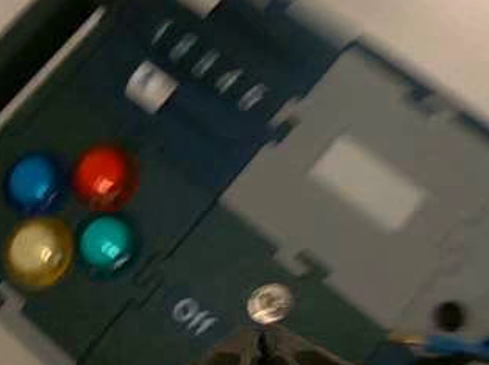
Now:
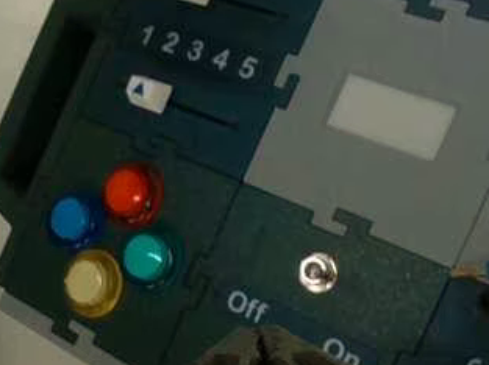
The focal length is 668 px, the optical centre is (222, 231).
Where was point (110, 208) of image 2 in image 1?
[78, 183]
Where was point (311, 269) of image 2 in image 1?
[264, 298]
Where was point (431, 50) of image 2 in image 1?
[417, 139]
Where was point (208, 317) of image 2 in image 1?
[151, 317]
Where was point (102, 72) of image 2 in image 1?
[105, 48]
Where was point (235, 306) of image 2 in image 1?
[180, 314]
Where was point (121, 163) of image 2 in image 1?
[101, 142]
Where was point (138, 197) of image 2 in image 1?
[111, 181]
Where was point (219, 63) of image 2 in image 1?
[226, 81]
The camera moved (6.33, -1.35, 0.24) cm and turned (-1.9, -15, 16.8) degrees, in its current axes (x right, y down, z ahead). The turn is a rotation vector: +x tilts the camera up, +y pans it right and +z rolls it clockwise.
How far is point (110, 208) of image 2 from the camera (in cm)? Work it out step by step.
Same point in image 1: (78, 183)
Lens distortion: small
Without the rotation = (78, 183) rotated by (1.9, 15, -16.8) degrees = (242, 180)
Disparity in x = 242 − 110 = 132 px
Pixels from centre = 242 − 222 = 20 px
Depth = (focal length × move right − pixels from centre × move ahead) / disparity = (668 × 6.33 − 20 × 0.24) / 132 = (4228.44 − 4.8) / 132 = 4223.64 / 132 = 32.0 cm
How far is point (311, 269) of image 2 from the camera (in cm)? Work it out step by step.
Same point in image 1: (264, 298)
Lens distortion: small
Without the rotation = (264, 298) rotated by (1.9, 15, -16.8) degrees = (460, 237)
Disparity in x = 460 − 311 = 149 px
Pixels from centre = 460 − 222 = 238 px
Depth = (focal length × move right − pixels from centre × move ahead) / disparity = (668 × 6.33 − 238 × 0.24) / 149 = (4228.44 − 57.12) / 149 = 4171.32 / 149 = 28.0 cm
